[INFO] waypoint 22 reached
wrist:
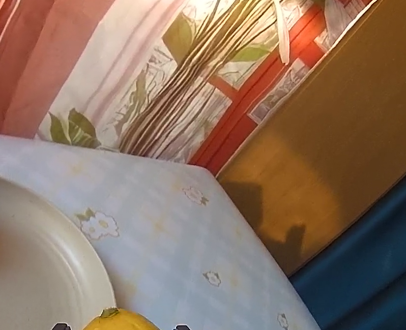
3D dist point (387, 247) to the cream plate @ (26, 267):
0.720 metres
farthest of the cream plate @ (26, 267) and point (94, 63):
point (94, 63)
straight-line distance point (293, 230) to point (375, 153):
0.251 metres
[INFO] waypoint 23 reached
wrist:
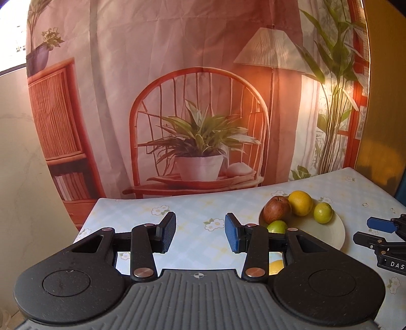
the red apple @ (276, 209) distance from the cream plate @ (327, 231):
0.140 metres
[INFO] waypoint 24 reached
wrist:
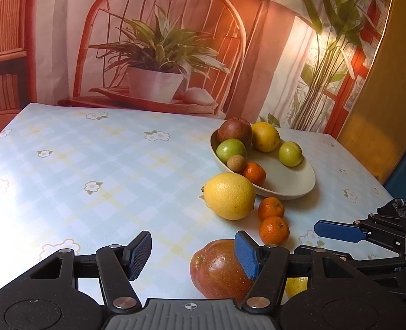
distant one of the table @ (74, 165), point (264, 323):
the table @ (74, 165)
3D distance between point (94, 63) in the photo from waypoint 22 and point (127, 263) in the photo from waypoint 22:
0.280 metres
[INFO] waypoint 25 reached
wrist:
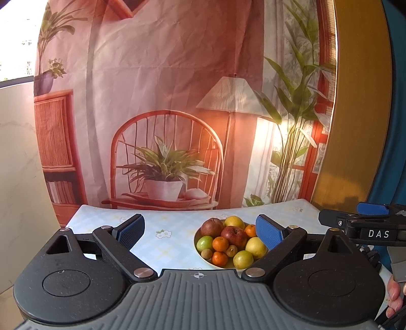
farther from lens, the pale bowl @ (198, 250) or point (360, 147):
point (360, 147)
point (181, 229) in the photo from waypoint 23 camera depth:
0.386 metres
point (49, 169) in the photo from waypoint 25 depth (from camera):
0.584 metres
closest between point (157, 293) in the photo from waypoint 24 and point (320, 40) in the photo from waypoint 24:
point (157, 293) in the photo from waypoint 24
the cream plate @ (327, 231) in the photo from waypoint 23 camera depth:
0.326 metres
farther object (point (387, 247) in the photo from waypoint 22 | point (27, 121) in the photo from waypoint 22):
point (387, 247) in the photo from waypoint 22
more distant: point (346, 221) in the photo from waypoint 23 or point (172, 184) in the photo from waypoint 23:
point (172, 184) in the photo from waypoint 23
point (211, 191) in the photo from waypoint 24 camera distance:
0.254 metres
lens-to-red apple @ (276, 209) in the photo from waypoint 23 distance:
0.340 metres
